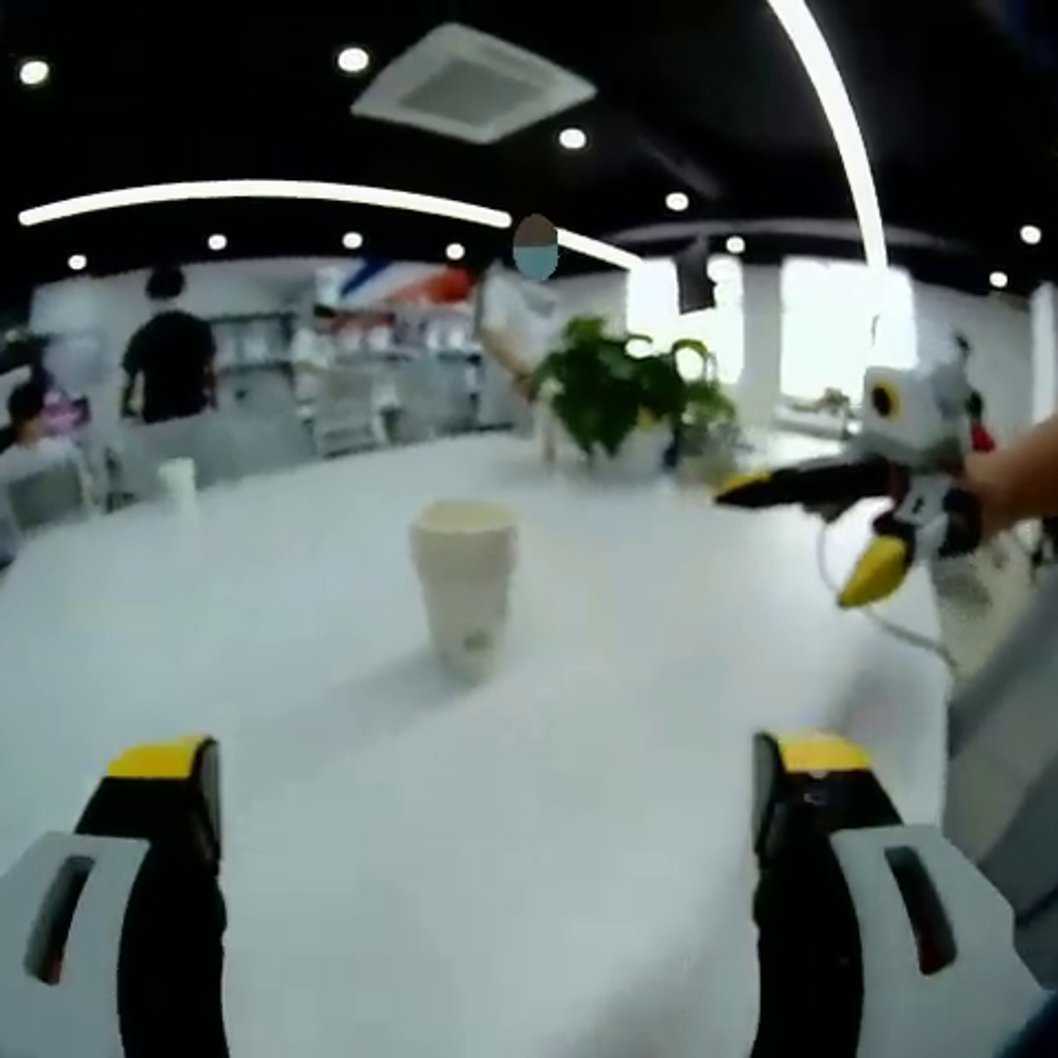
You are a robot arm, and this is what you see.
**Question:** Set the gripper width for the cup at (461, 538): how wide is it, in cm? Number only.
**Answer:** 5.4

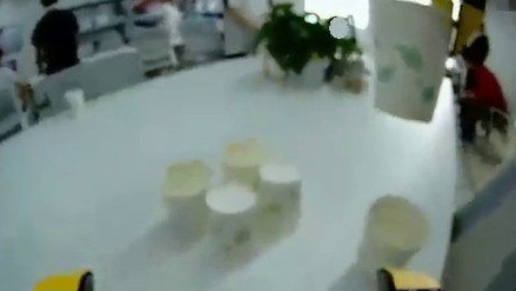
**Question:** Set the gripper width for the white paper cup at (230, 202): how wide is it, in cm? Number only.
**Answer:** 4.5

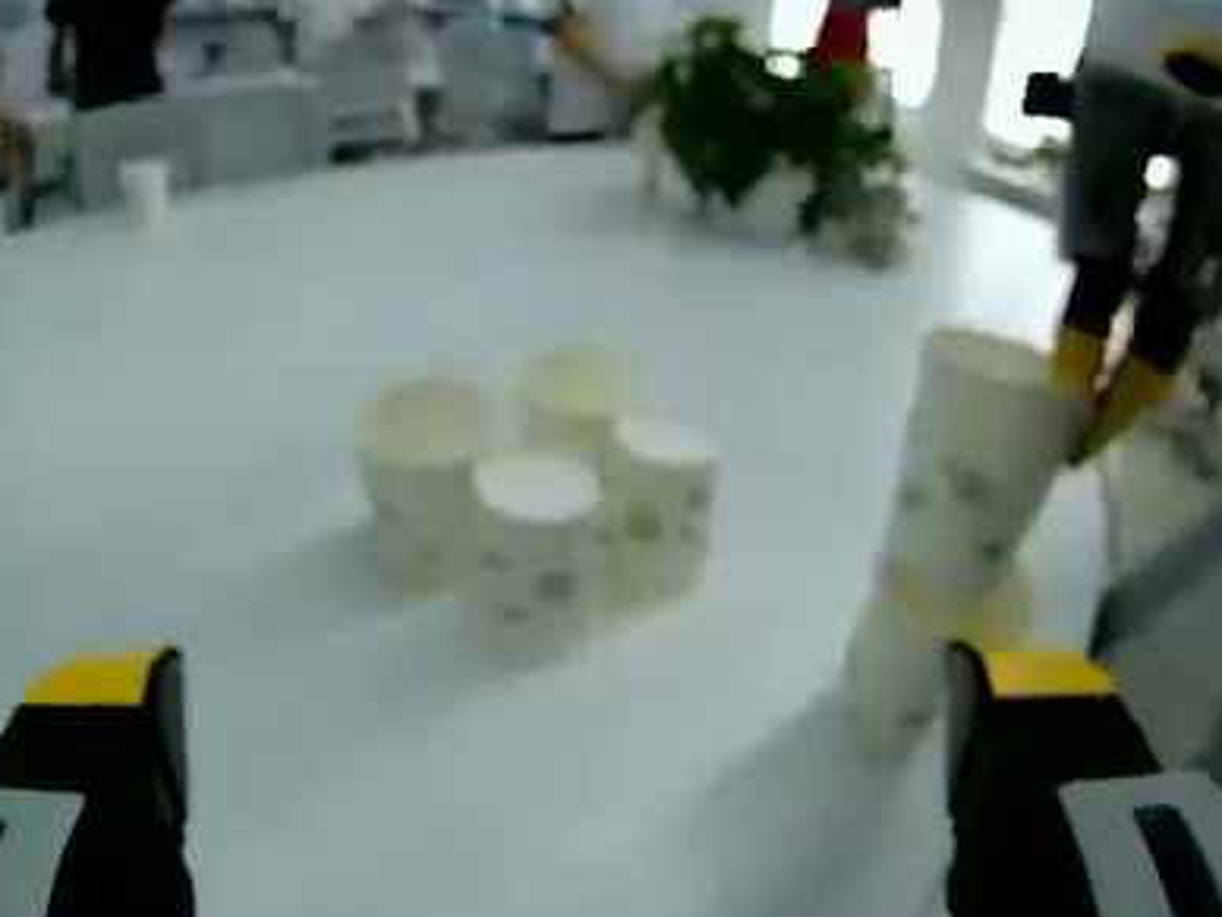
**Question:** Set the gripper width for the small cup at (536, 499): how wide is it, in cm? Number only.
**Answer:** 4.6

